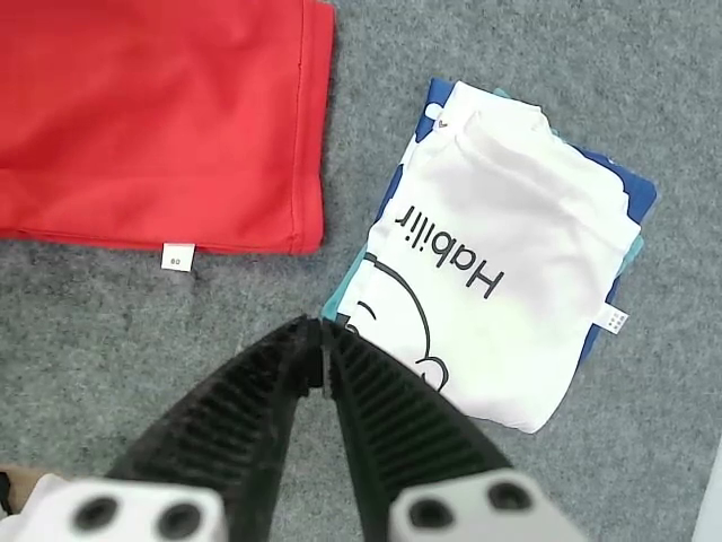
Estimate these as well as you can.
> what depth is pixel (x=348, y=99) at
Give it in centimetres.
30.7
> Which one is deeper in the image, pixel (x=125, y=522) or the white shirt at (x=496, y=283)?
white shirt at (x=496, y=283)
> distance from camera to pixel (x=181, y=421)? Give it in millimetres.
92
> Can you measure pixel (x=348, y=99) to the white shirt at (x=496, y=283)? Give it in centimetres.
14.0
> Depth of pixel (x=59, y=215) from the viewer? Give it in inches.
9.9
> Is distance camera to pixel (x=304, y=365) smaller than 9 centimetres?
no
